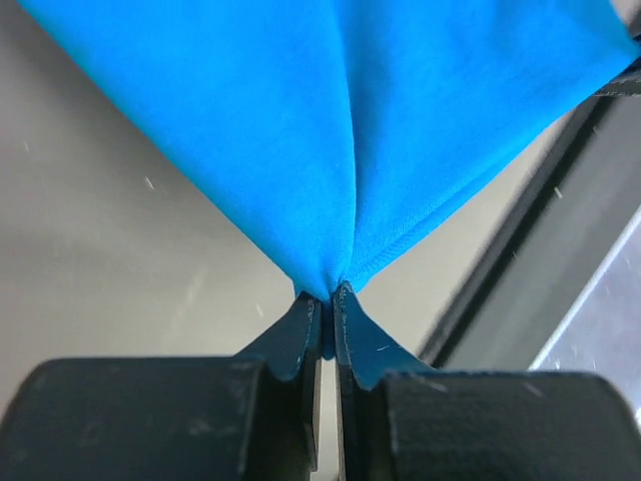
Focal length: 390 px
<question>Estimate how far from the lens pixel (384,104) is.
A) 210 mm B) 148 mm</question>
<answer>B) 148 mm</answer>
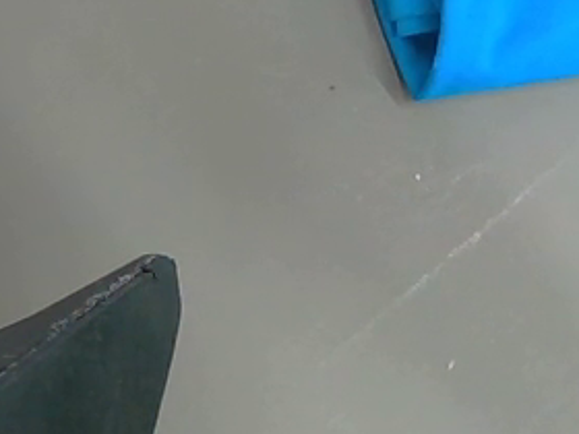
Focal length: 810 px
<question>Estimate how far from the lens pixel (559,96) is.
A) 417 mm B) 614 mm C) 905 mm D) 283 mm</question>
<answer>A) 417 mm</answer>
